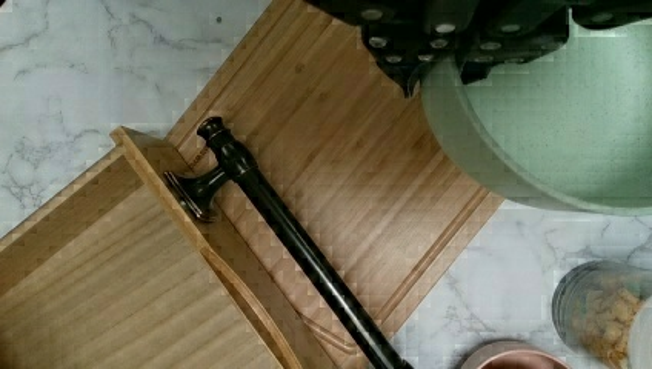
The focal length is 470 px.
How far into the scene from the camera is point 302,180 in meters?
0.47

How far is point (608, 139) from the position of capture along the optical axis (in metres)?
0.19

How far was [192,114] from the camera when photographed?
485 mm

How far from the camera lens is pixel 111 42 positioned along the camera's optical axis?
1.668ft

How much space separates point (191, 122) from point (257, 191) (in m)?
0.14

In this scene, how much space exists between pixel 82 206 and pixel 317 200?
20.8 cm

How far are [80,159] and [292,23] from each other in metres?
0.26

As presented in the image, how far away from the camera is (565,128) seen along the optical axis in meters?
0.19

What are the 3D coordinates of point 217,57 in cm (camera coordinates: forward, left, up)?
(49.5, 12.0, 12.7)

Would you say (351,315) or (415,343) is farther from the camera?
(415,343)

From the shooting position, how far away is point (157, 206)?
0.46m

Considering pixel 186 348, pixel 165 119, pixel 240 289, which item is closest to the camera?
pixel 240 289

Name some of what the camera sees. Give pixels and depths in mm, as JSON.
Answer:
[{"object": "marble counter", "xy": [76, 62], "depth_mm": 510}, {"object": "cutting board", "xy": [346, 177], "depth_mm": 465}, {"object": "cereal jar", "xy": [603, 312], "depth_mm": 370}, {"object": "green bowl", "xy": [554, 131], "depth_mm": 194}]

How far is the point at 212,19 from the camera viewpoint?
0.50m

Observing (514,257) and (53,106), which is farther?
(53,106)

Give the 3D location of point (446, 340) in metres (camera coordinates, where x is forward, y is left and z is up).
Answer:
(0.458, -0.109, -0.155)

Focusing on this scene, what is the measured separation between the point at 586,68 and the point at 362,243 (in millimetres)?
294

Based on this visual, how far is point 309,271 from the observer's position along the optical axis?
0.39 m
